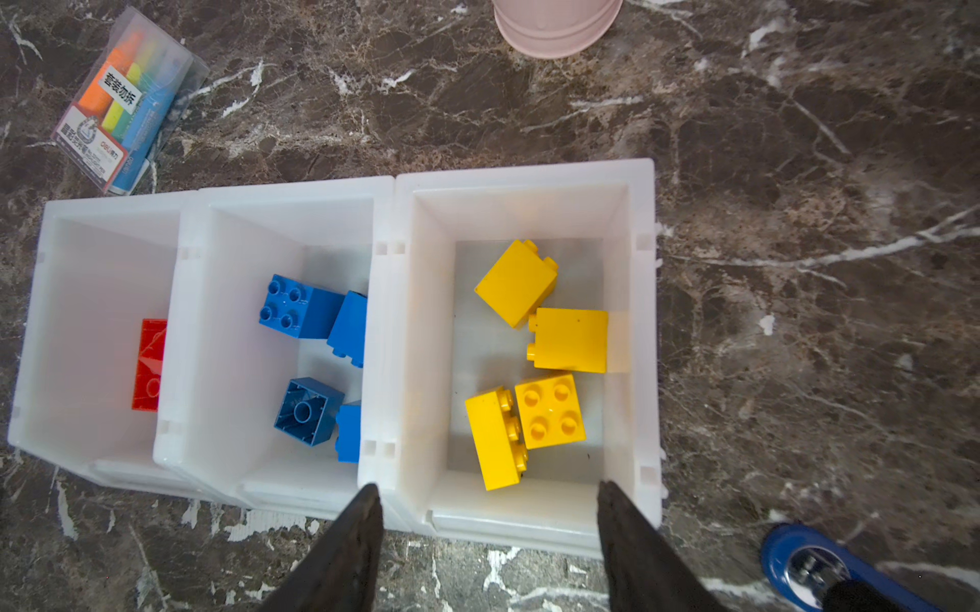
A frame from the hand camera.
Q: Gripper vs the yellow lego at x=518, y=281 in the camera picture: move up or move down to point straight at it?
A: up
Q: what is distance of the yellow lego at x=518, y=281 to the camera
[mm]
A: 198
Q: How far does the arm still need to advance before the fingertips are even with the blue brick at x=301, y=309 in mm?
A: 132
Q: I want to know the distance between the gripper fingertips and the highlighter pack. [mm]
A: 434
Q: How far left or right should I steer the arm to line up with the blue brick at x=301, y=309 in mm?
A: 115 left
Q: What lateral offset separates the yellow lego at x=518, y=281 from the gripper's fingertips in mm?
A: 20 right
